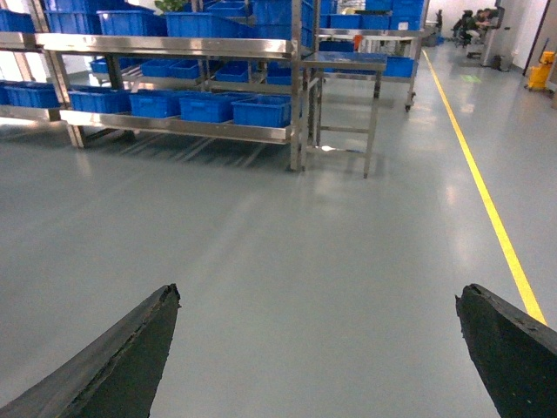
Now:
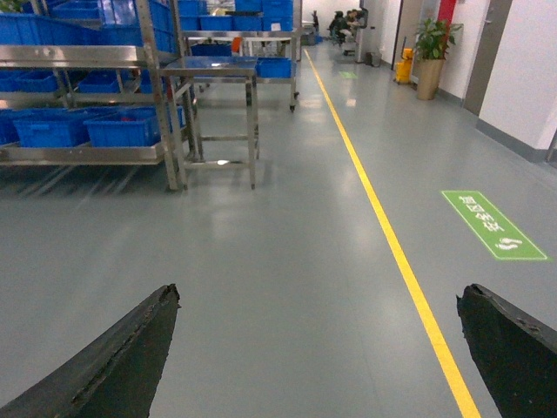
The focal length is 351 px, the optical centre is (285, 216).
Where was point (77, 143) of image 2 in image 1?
[222, 120]
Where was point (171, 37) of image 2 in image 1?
[309, 33]
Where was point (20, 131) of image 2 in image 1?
[182, 106]
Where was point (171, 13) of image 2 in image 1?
[313, 12]
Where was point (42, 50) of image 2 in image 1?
[213, 41]
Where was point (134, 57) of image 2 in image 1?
[283, 50]
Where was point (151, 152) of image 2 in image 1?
[281, 133]
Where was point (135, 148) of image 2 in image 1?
[269, 128]
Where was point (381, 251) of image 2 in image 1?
[492, 251]
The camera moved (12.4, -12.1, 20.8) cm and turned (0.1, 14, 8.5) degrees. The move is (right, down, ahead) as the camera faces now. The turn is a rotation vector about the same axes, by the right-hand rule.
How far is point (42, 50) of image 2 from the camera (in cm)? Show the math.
Same point in image 1: (213, 41)
Lens distortion: small
With the camera's turn undone = (213, 41) rotated by (-0.1, -14, -8.5) degrees = (89, 45)
Shift in x = 89 - 42 = 47 px
Pixels from centre = 89 - 285 = -196 px
Depth = (focal length * move right - pixels from centre * move ahead) / shift = (351 * 12.4 - (-196) * 20.8) / 47 = (4352.4 - (-4076.8)) / 47 = 8429.2 / 47 = 179.3 cm
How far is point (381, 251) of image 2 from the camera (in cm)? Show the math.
Same point in image 1: (492, 251)
Lens distortion: small
With the camera's turn undone = (492, 251) rotated by (-0.1, -14, -8.5) degrees = (392, 226)
Shift in y = 226 - 251 = -25 px
Pixels from centre = 226 - 216 = 10 px
Depth = (focal length * move down - pixels from centre * move ahead) / shift = (351 * (-12.1) - 10 * 20.8) / (-25) = (-4247.1 - 208) / (-25) = -4455.1 / (-25) = 178.2 cm
